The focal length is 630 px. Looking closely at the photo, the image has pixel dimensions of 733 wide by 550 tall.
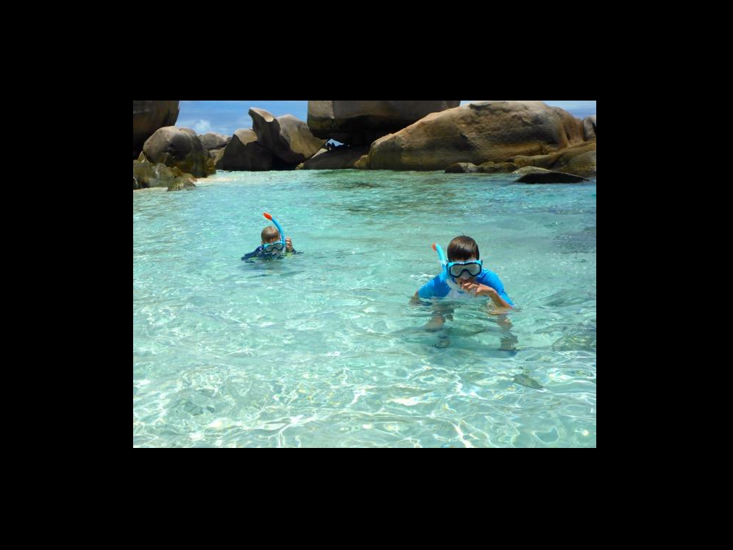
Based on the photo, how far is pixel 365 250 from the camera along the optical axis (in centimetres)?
759

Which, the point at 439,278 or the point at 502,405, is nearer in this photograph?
the point at 502,405

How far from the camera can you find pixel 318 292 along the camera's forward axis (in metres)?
5.66

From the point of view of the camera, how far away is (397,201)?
12.8 meters

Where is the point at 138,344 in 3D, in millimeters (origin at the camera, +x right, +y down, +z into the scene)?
(-1577, 478, 4348)

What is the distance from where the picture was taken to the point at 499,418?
317 cm

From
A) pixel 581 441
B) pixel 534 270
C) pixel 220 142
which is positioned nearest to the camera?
pixel 581 441

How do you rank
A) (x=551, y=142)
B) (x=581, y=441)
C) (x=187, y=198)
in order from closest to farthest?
(x=581, y=441) → (x=187, y=198) → (x=551, y=142)

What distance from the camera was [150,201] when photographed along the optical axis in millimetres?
14164

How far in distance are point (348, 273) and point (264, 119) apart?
23664mm

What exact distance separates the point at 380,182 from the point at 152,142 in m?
9.35

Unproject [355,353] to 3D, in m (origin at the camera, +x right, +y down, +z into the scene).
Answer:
(-0.07, 0.51, 4.12)

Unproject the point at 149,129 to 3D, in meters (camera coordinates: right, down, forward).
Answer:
(-8.31, -5.58, 24.05)

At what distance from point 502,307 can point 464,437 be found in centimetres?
170

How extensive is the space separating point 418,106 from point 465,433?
2338 centimetres

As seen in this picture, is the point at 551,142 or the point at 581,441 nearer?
the point at 581,441

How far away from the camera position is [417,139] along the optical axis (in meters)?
21.4

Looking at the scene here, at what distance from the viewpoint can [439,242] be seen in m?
8.10

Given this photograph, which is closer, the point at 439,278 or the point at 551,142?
the point at 439,278

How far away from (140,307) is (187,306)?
39 cm

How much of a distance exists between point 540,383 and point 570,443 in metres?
0.64

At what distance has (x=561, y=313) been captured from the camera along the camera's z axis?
486cm

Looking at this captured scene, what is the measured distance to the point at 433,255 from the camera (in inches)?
285
